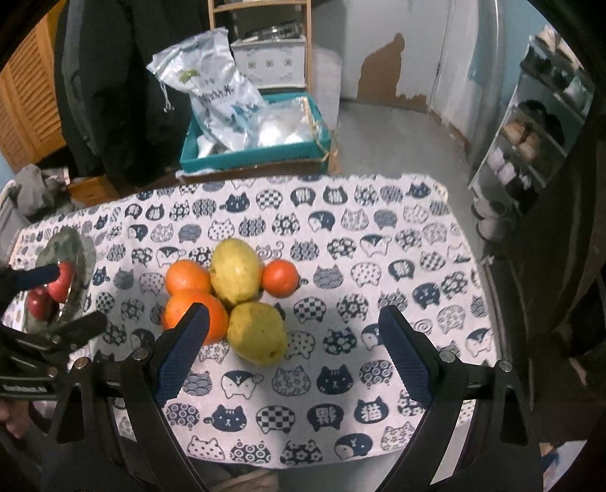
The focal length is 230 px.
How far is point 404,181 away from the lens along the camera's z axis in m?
0.362

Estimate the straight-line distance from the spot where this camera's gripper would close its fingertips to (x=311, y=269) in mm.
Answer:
186

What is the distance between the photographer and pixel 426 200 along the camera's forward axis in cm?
33.9

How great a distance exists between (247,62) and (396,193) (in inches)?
22.69

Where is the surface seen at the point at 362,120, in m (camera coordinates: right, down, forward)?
(0.420, -0.755, 1.229)

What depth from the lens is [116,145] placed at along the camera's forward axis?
474 millimetres

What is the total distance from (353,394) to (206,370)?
172 millimetres

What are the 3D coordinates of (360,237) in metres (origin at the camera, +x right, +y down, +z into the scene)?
(0.099, -0.011, 0.333)

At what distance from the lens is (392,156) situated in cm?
103.0

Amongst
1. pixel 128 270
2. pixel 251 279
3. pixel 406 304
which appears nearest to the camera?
pixel 251 279

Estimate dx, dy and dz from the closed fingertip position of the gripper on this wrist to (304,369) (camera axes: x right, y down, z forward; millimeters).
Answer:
(12, 105, 108)

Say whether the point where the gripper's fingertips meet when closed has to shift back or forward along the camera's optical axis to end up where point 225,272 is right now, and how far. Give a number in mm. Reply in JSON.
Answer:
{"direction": "forward", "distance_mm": 118}

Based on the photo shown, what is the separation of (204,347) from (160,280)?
0.400ft

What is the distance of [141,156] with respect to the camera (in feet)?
1.913

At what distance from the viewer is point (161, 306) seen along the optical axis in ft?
0.916

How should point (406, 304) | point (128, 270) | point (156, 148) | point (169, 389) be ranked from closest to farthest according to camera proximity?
point (169, 389) → point (406, 304) → point (128, 270) → point (156, 148)

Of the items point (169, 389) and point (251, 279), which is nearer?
point (169, 389)

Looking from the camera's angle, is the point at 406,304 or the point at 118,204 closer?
the point at 406,304

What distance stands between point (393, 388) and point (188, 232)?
0.359 m

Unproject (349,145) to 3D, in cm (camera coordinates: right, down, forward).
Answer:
(28.1, -49.9, 107.4)

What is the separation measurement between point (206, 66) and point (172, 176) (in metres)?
0.471

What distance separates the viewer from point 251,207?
35.7 cm

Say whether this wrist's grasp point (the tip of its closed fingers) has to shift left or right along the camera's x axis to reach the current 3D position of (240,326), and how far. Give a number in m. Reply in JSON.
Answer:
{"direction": "left", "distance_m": 0.052}

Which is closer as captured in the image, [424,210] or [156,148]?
[424,210]

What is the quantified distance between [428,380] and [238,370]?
232 mm

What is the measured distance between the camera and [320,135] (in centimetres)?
48.0

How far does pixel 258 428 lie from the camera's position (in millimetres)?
185
